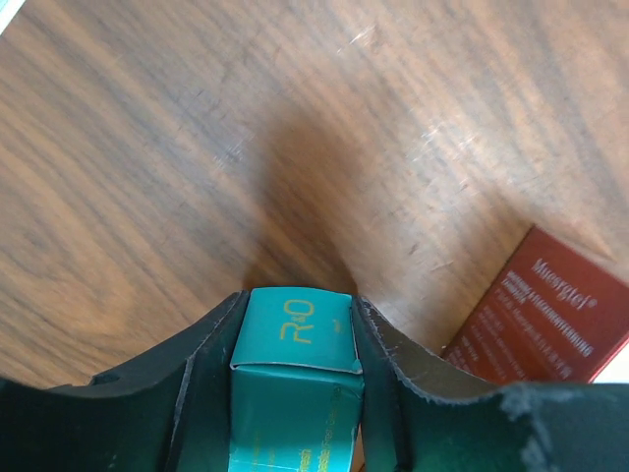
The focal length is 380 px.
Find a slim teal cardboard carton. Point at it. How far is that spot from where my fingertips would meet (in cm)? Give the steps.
Where the fingertips would meet: pixel (299, 302), depth: about 14.8 cm
Slim teal cardboard carton: pixel (296, 366), depth: about 10.8 cm
Ahead = object depth - fingertip depth = 10.8 - 14.8 = -4.0 cm
Right of the fingertips: about 0.1 cm
Down from the fingertips: about 1.1 cm
Straight-line distance = sqrt(ahead^2 + right^2 + down^2) = sqrt((-4.0)^2 + 0.1^2 + 1.1^2) = 4.1 cm
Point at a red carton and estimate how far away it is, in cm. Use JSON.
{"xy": [551, 320], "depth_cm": 11.3}
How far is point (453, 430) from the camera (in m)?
0.048
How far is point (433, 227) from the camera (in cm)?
14.1
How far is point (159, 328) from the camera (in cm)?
16.0
